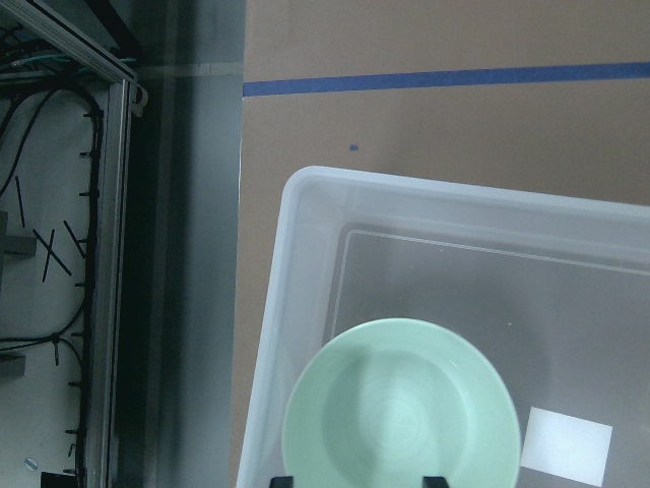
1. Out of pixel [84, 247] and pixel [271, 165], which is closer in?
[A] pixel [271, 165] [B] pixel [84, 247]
A
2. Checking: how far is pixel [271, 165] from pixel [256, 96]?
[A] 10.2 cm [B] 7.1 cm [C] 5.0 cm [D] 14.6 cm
C
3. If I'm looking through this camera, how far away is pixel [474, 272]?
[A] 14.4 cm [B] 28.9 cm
B
